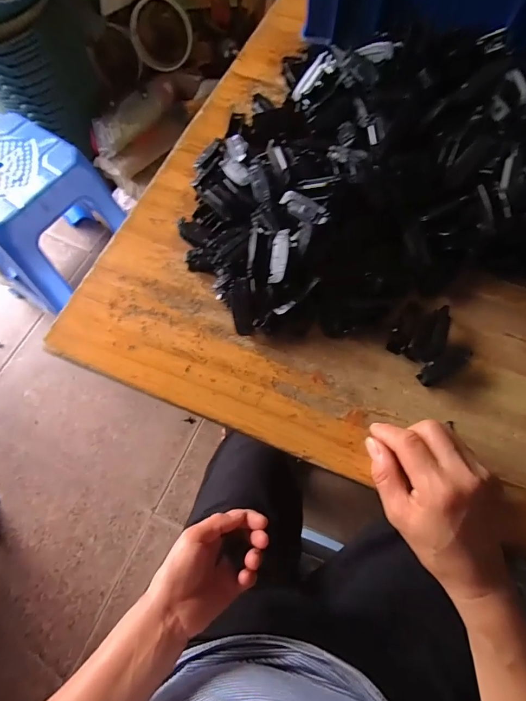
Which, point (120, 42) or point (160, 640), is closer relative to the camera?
point (160, 640)

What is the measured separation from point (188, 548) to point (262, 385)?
0.158m

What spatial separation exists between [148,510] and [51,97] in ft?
3.730

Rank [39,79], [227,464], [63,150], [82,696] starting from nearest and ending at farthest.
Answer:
[82,696], [227,464], [63,150], [39,79]

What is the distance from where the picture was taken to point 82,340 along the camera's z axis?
1.139ft

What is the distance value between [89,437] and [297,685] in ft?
2.996

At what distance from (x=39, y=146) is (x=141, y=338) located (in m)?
0.779

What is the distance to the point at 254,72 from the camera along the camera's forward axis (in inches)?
18.71

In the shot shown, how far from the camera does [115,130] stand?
1.081 meters

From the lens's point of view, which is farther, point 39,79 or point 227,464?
point 39,79

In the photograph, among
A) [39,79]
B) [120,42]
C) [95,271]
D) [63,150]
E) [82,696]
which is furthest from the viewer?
[120,42]

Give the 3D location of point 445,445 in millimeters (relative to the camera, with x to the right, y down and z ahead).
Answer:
(128, 67, 264)

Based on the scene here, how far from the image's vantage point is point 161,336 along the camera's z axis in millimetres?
345

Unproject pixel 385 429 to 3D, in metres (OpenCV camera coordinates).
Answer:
(0.094, 0.061, 0.289)

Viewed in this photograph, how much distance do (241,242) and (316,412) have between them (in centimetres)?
16.5

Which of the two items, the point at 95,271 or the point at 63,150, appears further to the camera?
the point at 63,150

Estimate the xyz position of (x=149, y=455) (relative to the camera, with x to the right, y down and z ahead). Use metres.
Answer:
(-0.309, 0.286, 1.035)

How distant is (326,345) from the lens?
0.345 meters

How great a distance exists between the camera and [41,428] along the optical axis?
1.053m

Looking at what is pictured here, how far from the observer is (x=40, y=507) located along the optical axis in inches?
38.78

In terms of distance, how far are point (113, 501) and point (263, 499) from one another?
67.8 centimetres

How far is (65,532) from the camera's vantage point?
3.144ft

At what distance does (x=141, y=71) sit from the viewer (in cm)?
117.1
